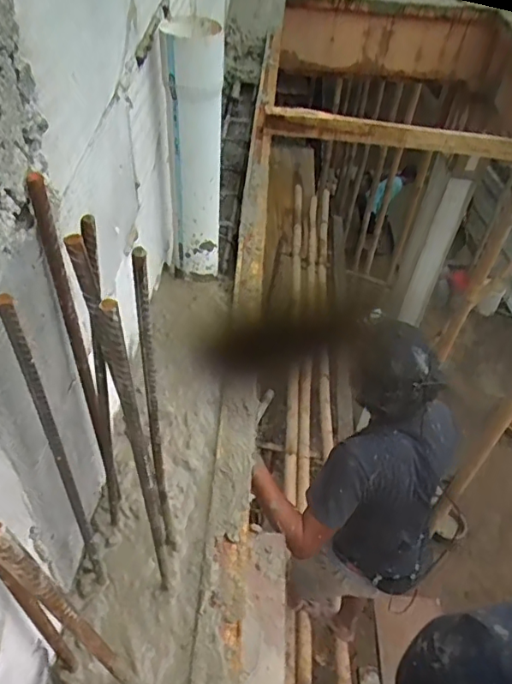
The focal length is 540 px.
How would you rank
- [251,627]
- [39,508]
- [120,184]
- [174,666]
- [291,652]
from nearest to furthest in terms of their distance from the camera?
1. [39,508]
2. [174,666]
3. [120,184]
4. [251,627]
5. [291,652]

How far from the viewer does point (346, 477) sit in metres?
1.29

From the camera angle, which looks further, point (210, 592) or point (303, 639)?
point (303, 639)

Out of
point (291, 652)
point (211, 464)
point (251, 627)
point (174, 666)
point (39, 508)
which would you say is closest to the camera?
point (39, 508)

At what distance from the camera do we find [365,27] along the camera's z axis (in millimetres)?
1721

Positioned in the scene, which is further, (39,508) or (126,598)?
(126,598)

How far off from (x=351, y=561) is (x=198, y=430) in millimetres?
963

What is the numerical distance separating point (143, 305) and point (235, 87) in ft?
4.59

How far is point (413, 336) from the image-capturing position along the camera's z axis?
4.060ft

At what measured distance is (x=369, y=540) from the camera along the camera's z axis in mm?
1504

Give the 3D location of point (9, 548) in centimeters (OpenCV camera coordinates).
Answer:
(-12.7, 10.6, 27.7)

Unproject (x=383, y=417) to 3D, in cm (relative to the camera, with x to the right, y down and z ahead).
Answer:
(30.4, 17.9, 127.9)

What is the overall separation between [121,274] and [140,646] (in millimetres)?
459

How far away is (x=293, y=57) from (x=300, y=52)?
0.06 m

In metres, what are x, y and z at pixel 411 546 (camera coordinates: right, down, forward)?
(0.438, 0.575, 1.508)

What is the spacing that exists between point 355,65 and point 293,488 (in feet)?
6.39

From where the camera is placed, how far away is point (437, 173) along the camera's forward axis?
261.0 cm

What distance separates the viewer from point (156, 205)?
35.75 inches

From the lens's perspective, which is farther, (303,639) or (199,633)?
(303,639)

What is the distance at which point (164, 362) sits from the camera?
0.88 m

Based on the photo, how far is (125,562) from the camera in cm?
67.3

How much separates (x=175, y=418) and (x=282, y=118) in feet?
2.64

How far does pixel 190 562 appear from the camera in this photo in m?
0.67
